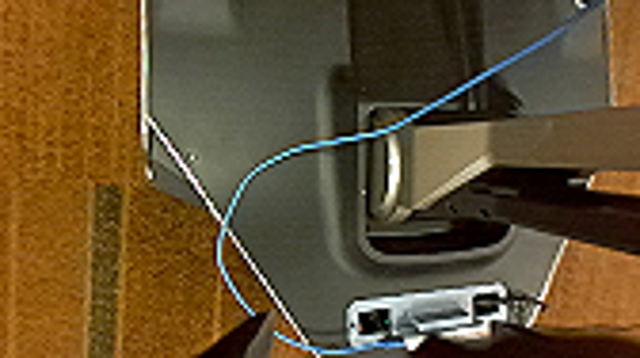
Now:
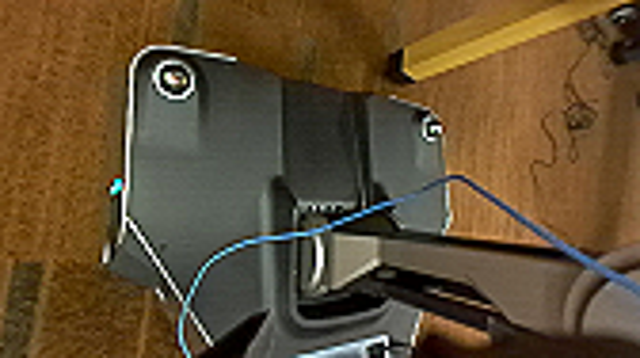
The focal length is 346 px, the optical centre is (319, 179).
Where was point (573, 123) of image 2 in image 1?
out of view
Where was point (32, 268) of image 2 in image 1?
[112, 192]
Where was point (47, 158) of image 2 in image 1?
[111, 78]
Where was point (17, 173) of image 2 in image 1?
[86, 96]
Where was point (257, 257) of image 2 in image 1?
[314, 171]
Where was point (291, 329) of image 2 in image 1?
[361, 264]
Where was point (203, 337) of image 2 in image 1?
[249, 264]
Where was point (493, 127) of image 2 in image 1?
out of view
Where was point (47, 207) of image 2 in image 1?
[118, 131]
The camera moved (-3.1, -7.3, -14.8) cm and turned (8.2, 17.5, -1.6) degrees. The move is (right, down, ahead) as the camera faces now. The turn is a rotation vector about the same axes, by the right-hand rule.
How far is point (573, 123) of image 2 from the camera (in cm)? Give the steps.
Same point in image 1: out of view, so can't triangulate
Estimated depth ≈ 180.6 cm
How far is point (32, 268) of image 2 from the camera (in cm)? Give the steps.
Same point in image 1: (112, 192)
Lens distortion: small
Corrected for the turn = (112, 192) rotated by (-8.2, -17.5, 1.6) degrees = (-78, 245)
Shift in x = -78 - 32 = -110 px
Pixels from centre = -78 - 319 = -397 px
Depth = (focal length * move right - pixels from centre * move ahead) / shift = (346 * (-3.1) - (-397) * (-14.8)) / (-110) = (-1072.6 - 5875.6) / (-110) = -6948.2 / (-110) = 63.2 cm
